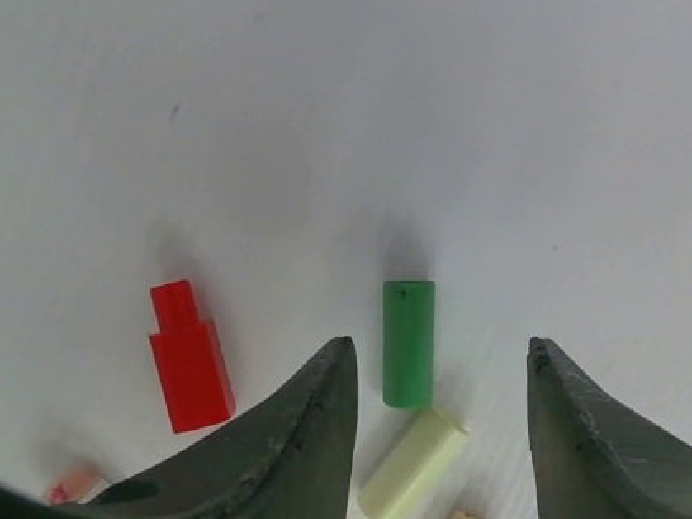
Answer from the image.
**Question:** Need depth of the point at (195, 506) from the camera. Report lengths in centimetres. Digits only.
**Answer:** 6.9

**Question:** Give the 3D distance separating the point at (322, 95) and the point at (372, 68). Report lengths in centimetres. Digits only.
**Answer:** 1.4

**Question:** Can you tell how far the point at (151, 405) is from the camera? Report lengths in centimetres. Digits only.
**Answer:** 17.6

